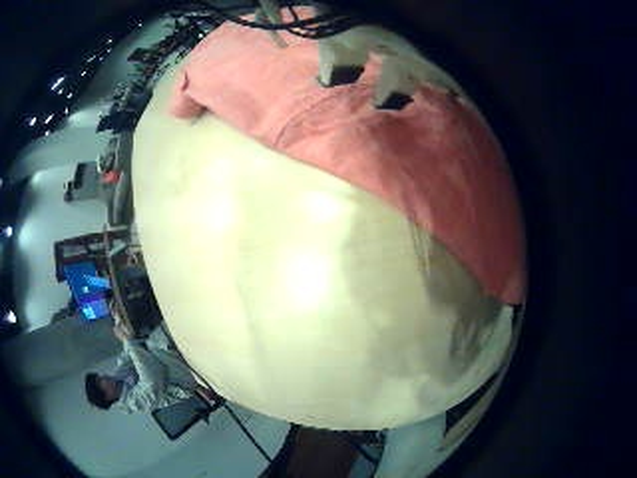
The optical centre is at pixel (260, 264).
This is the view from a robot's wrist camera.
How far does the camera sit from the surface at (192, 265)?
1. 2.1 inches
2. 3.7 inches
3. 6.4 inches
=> 3
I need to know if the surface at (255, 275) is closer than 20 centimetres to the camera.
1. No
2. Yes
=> 2
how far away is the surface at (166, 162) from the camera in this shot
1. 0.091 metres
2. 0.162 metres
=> 2
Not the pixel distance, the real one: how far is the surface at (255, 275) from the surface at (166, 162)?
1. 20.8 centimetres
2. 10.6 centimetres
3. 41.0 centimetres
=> 1
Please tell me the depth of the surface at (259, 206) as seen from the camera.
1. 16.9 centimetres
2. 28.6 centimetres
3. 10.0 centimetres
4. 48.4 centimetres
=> 3
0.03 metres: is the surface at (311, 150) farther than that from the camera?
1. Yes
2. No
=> 1
